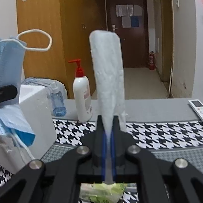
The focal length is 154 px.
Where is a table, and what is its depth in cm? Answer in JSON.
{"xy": [157, 135], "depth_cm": 39.3}
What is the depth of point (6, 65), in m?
0.161
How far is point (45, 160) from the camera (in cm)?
32.1
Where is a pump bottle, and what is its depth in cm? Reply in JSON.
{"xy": [82, 95], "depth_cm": 45.3}
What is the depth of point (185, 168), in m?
0.054
